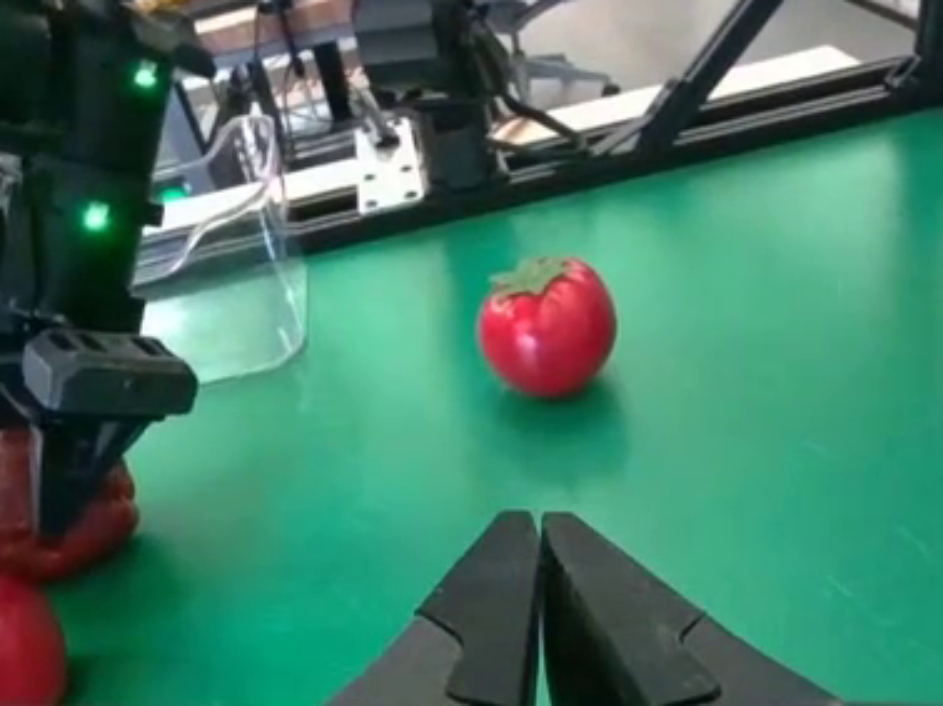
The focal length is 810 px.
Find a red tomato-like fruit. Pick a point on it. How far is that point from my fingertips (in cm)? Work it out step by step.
Where the fingertips would meet: pixel (544, 556), depth ≈ 11.0 cm
Red tomato-like fruit: pixel (545, 328), depth ≈ 37.7 cm
Forward = object depth - fingertip depth = 37.7 - 11.0 = 26.7 cm
Right of the fingertips ≈ 2.5 cm
Down from the fingertips ≈ -5.9 cm
Straight-line distance = √(forward² + right² + down²) = √(26.7² + 2.5² + (-5.9)²) = 27.5 cm
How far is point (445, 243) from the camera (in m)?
0.574
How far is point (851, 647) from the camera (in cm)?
27.7
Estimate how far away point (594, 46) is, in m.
3.490
